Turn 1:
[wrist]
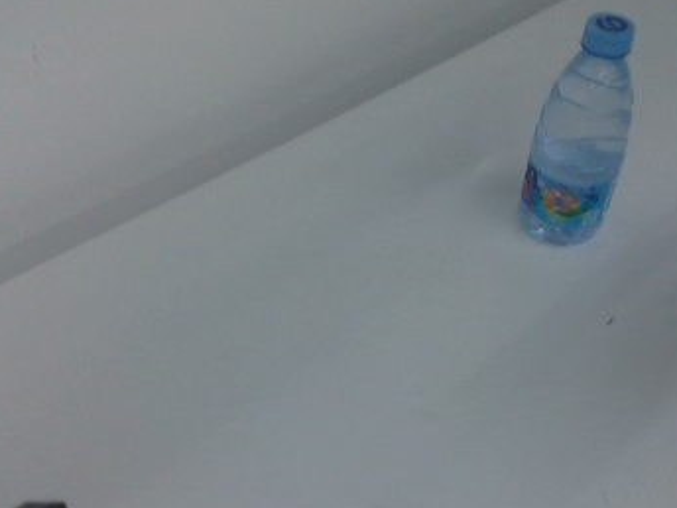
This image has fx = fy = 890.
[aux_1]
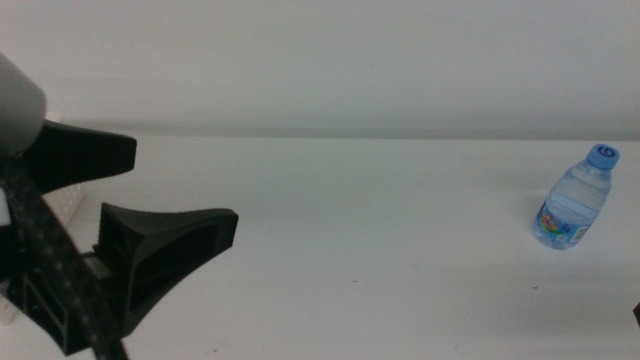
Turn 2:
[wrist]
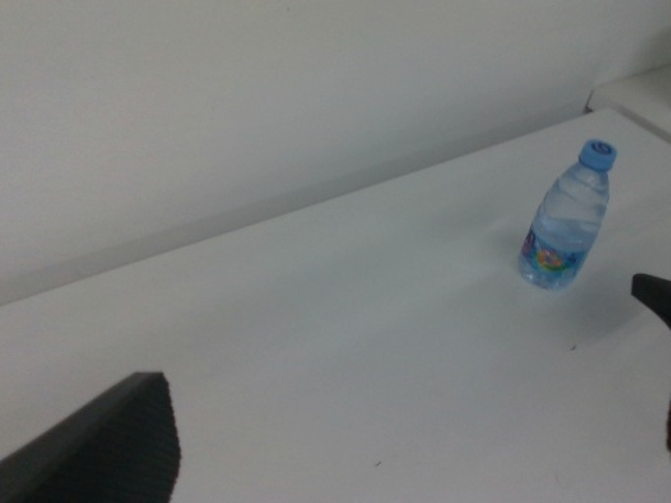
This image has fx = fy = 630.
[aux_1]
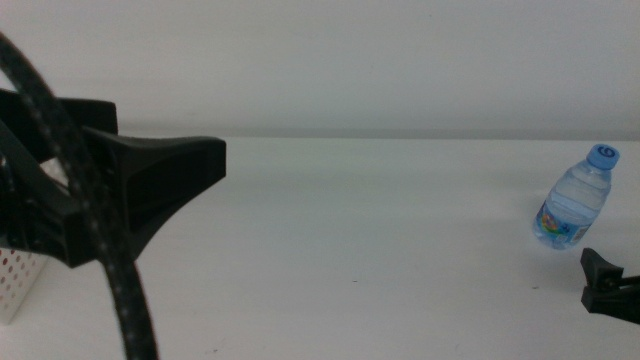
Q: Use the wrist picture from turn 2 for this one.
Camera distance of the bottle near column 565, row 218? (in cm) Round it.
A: about 61 centimetres
